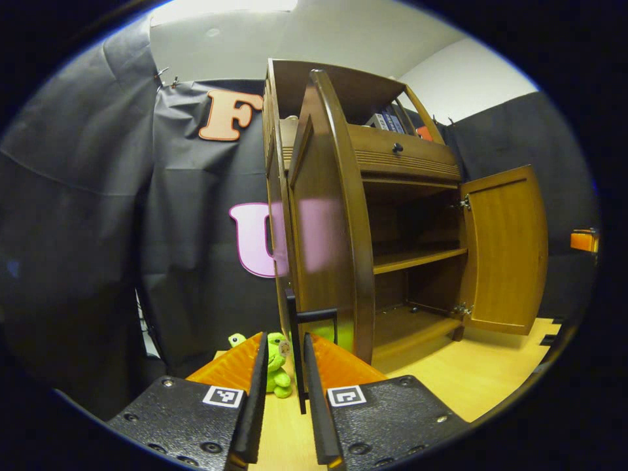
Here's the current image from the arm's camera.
> Checking: how far is the surface at (288, 120) from my camera right now? Use centimeters. Roughly is fine.
About 38 centimeters.
> Checking: how far is the green frog toy at (277, 367) from my camera right now? Use centimeters. Roughly is fine.
About 40 centimeters.
> Checking: how far is the surface at (148, 349) from my camera right now? Use centimeters. Roughly is fine.
About 39 centimeters.
> Checking: how far is the surface at (244, 323) from my camera right now? Use centimeters. Roughly is fine.
About 67 centimeters.
> Checking: how far is the surface at (252, 111) from my camera right now? Use centimeters. Roughly is fine.
About 71 centimeters.
> Checking: how far is the surface at (244, 377) from my camera right now? Use centimeters. Roughly is fine.
About 7 centimeters.
